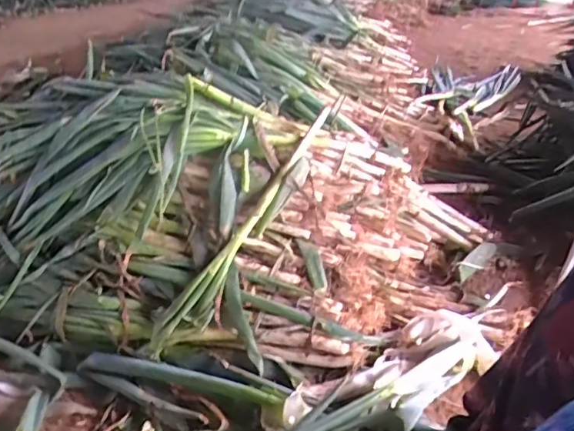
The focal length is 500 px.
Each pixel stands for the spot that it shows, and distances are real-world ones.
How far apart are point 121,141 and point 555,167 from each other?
1.12m

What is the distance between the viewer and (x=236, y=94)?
1485mm

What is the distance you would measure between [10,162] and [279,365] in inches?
30.17

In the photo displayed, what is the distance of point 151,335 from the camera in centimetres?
101.4

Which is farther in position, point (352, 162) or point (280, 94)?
point (280, 94)

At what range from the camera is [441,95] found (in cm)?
200.8

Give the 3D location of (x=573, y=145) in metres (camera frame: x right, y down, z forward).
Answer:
(0.754, -0.185, 1.331)

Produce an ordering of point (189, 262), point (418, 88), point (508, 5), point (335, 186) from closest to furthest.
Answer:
point (189, 262), point (335, 186), point (418, 88), point (508, 5)

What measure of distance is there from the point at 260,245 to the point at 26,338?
1.768 ft

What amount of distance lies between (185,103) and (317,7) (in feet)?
4.41

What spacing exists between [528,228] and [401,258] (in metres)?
0.43

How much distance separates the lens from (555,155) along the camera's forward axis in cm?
143.0

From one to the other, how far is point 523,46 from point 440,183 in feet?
3.81

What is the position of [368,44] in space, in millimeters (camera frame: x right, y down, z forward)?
(347, -733, 2162)

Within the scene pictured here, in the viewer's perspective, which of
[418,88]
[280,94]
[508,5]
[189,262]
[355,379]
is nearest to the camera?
[355,379]

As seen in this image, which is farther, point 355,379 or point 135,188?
point 135,188

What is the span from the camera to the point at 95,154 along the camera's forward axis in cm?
113.6

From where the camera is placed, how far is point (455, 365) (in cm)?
97.7

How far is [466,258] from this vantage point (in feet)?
4.07

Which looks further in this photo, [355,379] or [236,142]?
[236,142]

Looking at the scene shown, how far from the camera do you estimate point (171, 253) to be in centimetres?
110.1

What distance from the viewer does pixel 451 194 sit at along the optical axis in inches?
61.24

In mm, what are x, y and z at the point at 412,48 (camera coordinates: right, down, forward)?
(636, -842, 2555)
